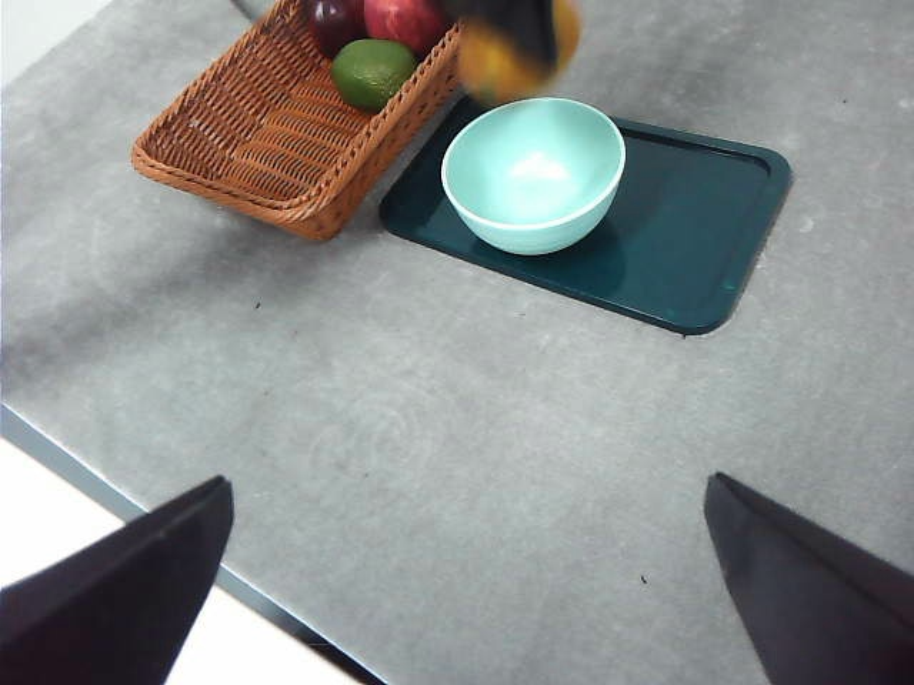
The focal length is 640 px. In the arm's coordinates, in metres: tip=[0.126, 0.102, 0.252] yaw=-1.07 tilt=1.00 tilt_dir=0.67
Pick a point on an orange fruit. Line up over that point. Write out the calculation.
Orange fruit: at (503, 59)
Spot straight below the gripper: (584, 677)
Error right in the image ≈ -0.001 m
Error up in the image ≈ 0.246 m
Image right, in the arm's axes = (cos(yaw), sin(yaw)) = (cos(-1.07), sin(-1.07)) = (0.480, -0.877)
Image up, in the arm's axes = (-sin(yaw), cos(yaw)) = (0.877, 0.480)
Move = error right × image right + error up × image up = -0.001 × (0.480, -0.877) + 0.246 × (0.877, 0.480) = (0.215, 0.119) m
Goal = tip + move = (0.126, 0.102) + (0.215, 0.119) = (0.341, 0.221) m
Length of the move = √(0.215² + 0.119²) = 0.246 m
Lined up before the move (within 0.02 m)? 0.246 ≥ 0.02, so no
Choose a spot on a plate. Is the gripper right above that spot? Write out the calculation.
Plate: at (686, 243)
Spot straight below the gripper: (584, 677)
Error right in the image ≈ 0.092 m
Error up in the image ≈ 0.256 m
Image right, in the arm's axes = (cos(yaw), sin(yaw)) = (cos(-1.07), sin(-1.07)) = (0.480, -0.877)
Image up, in the arm's axes = (-sin(yaw), cos(yaw)) = (0.877, 0.480)
Move = error right × image right + error up × image up = 0.092 × (0.480, -0.877) + 0.256 × (0.877, 0.480) = (0.269, 0.042) m
Goal = tip + move = (0.126, 0.102) + (0.269, 0.042) = (0.395, 0.144) m
Length of the move = √(0.269² + 0.042²) = 0.272 m
Lined up (within 0.02 m)? 0.272 ≥ 0.02, so no
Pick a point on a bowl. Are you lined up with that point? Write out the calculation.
Bowl: at (531, 171)
Spot straight below the gripper: (584, 677)
Error right in the image ≈ -0.004 m
Error up in the image ≈ 0.325 m
Image right, in the arm's axes = (cos(yaw), sin(yaw)) = (cos(-1.07), sin(-1.07)) = (0.480, -0.877)
Image up, in the arm's axes = (-sin(yaw), cos(yaw)) = (0.877, 0.480)
Move = error right × image right + error up × image up = -0.004 × (0.480, -0.877) + 0.325 × (0.877, 0.480) = (0.283, 0.160) m
Goal = tip + move = (0.126, 0.102) + (0.283, 0.160) = (0.409, 0.262) m
Length of the move = √(0.283² + 0.160²) = 0.325 m
Lined up (within 0.02 m)? 0.325 ≥ 0.02, so no
